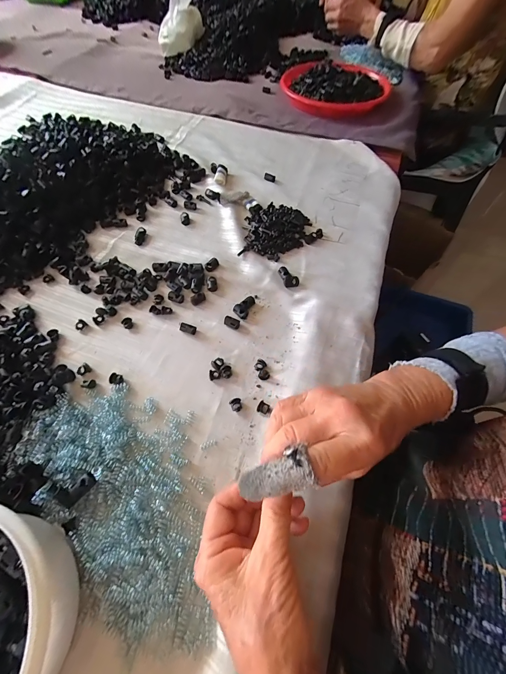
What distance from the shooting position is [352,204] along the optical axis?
0.46m

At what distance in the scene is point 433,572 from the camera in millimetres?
234

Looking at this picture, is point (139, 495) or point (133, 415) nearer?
point (139, 495)

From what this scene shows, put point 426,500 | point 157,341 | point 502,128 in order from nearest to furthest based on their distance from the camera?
1. point 426,500
2. point 157,341
3. point 502,128

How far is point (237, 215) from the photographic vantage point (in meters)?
0.45

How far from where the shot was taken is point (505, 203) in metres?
1.05

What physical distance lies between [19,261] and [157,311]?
202mm

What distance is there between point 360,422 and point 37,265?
44.5 cm

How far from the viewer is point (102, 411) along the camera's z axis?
0.967 feet

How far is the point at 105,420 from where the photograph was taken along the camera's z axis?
288 millimetres

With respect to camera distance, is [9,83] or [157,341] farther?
[9,83]

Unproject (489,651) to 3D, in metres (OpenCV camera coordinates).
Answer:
(0.147, 0.195, 0.176)

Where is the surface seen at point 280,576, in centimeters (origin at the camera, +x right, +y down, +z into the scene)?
(1.7, 14.8, 17.6)

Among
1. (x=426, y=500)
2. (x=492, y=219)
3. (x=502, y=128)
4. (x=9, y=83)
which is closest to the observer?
(x=426, y=500)

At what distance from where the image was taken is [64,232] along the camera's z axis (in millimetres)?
415

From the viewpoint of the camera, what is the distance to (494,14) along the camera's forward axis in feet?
1.37

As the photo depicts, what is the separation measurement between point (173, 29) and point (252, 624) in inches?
43.11

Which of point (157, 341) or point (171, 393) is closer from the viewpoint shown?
point (171, 393)

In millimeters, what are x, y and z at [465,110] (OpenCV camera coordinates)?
(425, -453, 568)

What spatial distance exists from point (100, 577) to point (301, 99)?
785 millimetres

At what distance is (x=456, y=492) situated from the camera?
0.772ft

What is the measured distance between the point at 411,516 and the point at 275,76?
0.86 m

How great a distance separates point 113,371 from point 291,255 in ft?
0.92
